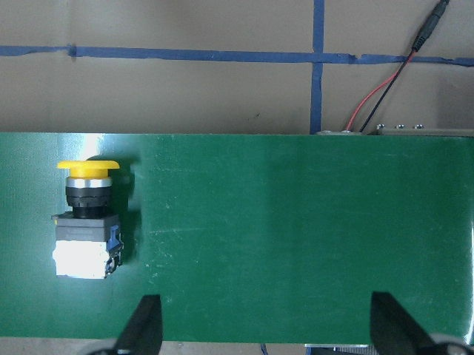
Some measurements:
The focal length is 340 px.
Distance between end-effector fingertips and the yellow button @ (86, 222), in mm? No need to be exact. Answer in JSON.
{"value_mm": 138}
